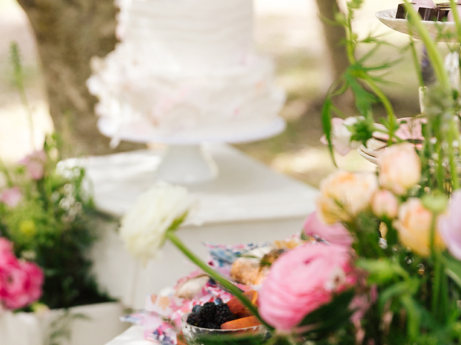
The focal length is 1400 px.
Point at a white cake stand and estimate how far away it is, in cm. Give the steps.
Pixel: (196, 153)
Edges: (159, 165), (283, 127)
Span in the image = √((283 - 159)² + (165 - 127)²) = 130 px
Real span ≈ 28.1 cm
Depth = focal length × real span / span in the image = 1400 × 28.1 / 130 = 302.6 cm
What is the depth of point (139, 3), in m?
2.882
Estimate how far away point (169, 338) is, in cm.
214.6
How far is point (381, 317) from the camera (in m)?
1.495
